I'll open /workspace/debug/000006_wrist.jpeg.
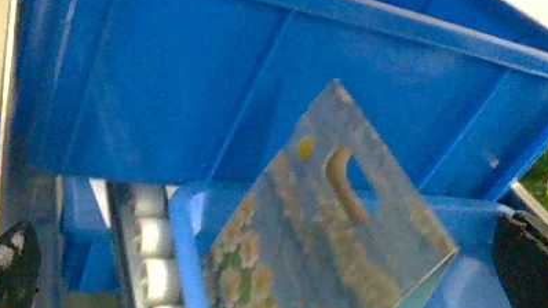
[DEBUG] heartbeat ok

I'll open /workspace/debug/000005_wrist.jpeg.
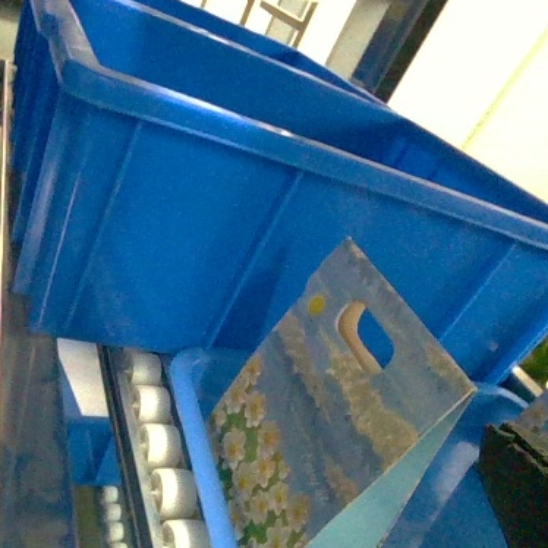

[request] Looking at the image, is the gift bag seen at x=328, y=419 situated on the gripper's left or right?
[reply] Right for the gift bag seen at x=328, y=419.
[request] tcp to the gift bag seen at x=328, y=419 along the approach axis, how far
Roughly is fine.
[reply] 15 centimetres more.
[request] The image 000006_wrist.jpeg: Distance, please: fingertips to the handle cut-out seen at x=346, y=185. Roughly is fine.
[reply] About 16 centimetres straight-line.
